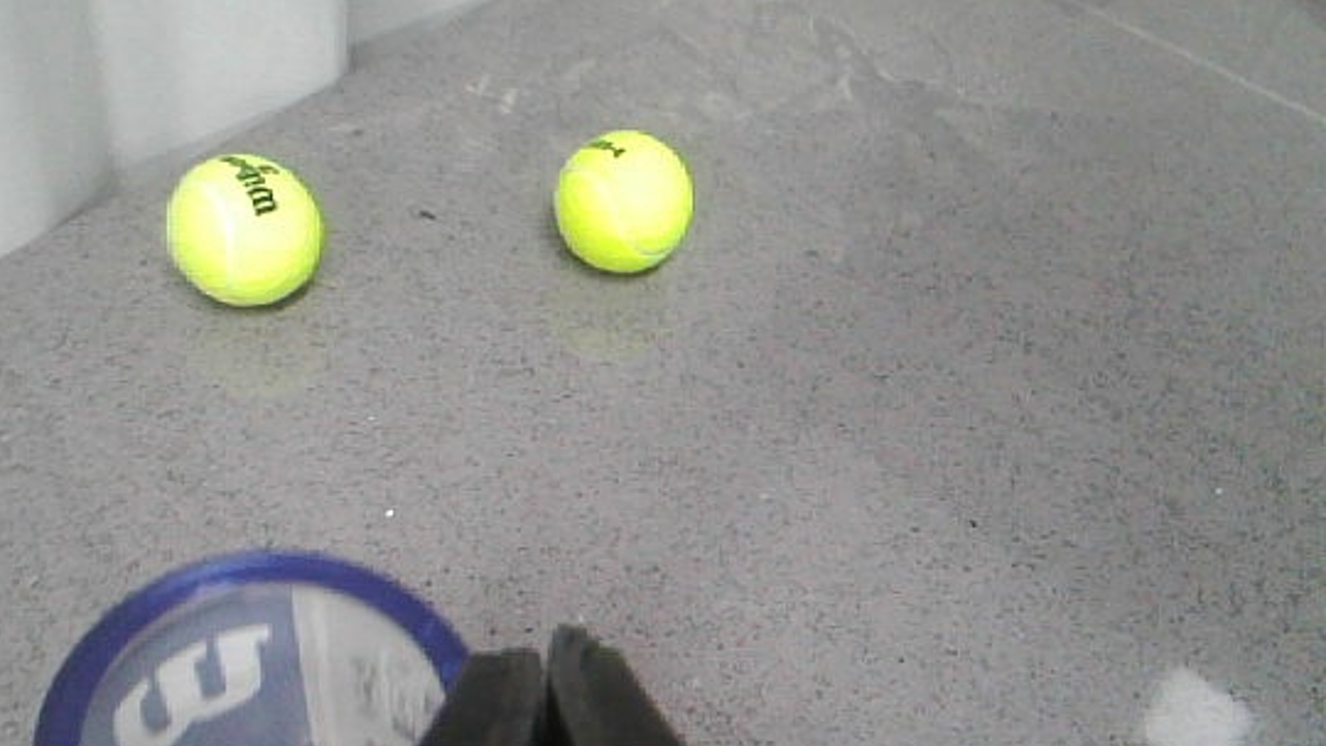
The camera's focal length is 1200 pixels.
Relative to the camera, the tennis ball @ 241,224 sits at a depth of 20.4 in.
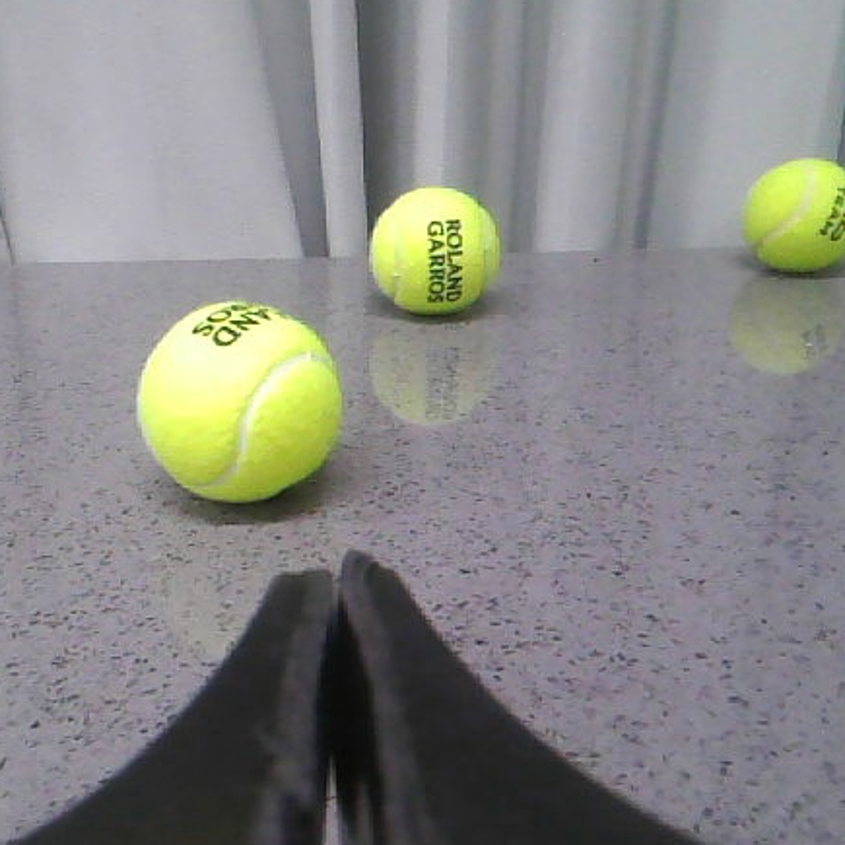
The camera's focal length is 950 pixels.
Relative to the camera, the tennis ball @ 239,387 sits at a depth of 11.6 in.
